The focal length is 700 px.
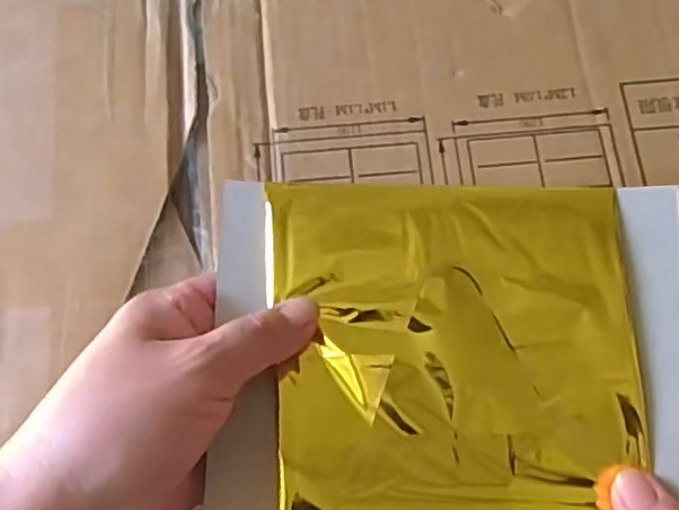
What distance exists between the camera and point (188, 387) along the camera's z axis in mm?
225

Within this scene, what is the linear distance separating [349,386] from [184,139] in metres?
0.151

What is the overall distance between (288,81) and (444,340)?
0.509 ft

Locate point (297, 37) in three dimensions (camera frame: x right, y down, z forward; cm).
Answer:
(-2.1, -10.9, 35.8)

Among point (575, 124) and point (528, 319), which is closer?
point (528, 319)

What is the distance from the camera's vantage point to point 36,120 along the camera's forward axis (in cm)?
34.3

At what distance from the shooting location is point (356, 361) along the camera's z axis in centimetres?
27.1

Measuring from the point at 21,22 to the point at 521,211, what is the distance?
0.267 m

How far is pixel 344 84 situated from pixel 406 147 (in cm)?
4.5

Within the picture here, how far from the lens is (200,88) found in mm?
351

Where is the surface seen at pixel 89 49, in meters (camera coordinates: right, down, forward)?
(-0.125, -0.103, 0.358)

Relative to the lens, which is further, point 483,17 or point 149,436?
point 483,17

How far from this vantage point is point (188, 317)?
10.32 inches

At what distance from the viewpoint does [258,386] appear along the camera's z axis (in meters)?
0.261

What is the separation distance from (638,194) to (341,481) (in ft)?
0.565

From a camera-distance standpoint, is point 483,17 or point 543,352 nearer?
point 543,352

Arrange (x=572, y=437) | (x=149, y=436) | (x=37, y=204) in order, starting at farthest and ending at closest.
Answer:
1. (x=37, y=204)
2. (x=572, y=437)
3. (x=149, y=436)

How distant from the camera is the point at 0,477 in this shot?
0.685 feet

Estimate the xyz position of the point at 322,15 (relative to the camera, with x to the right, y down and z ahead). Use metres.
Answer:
(-0.009, -0.122, 0.362)

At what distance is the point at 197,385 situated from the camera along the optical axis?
0.227m

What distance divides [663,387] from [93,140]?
0.906 ft

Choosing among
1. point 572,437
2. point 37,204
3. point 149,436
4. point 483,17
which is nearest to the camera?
point 149,436

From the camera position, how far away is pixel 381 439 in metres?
0.256
